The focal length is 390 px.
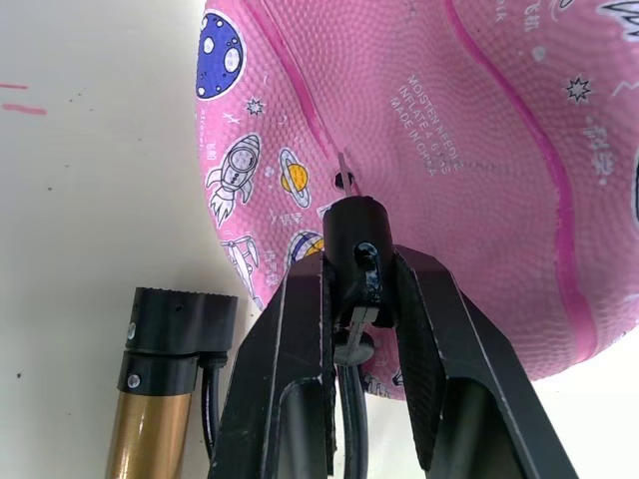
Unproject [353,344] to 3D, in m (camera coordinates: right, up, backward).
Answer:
(0.008, -0.026, -0.094)

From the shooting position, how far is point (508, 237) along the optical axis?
0.302ft

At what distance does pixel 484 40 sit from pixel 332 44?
0.050 metres

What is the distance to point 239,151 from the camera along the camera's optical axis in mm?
127

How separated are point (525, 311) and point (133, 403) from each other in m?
0.152

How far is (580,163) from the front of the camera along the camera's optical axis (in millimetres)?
77

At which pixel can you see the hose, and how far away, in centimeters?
(355, 240), 9.1 centimeters

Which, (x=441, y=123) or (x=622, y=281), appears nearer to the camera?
(x=622, y=281)

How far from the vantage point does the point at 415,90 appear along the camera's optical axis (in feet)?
0.374

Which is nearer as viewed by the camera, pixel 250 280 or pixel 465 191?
pixel 465 191

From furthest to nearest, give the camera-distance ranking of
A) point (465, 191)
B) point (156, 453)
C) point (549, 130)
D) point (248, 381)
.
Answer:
point (156, 453)
point (465, 191)
point (549, 130)
point (248, 381)

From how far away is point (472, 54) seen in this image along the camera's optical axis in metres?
0.095

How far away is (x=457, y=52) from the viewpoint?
10.0 cm

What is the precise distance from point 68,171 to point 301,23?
12.7cm

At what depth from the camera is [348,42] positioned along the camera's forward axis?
12.3 cm

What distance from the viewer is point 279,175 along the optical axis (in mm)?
127

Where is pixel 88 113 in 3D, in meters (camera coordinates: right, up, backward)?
(-0.108, 0.058, -0.182)

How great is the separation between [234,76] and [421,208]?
0.235 feet
